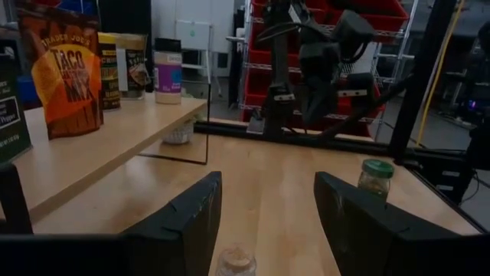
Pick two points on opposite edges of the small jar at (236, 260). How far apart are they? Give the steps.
Real size ≈ 3.9 cm
Opposite edges: (217, 260), (256, 260)
Size in pixels = 256 − 217 = 39 px
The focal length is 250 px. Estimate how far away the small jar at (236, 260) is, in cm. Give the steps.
Depth = focal length × real size / size in pixels = 250 × 3.9 / 39 = 25.0 cm
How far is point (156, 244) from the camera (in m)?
0.046
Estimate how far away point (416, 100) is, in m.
0.635
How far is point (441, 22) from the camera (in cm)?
56.3
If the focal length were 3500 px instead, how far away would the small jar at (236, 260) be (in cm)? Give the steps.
Depth = focal length × real size / size in pixels = 3500 × 3.9 / 39 = 350.0 cm
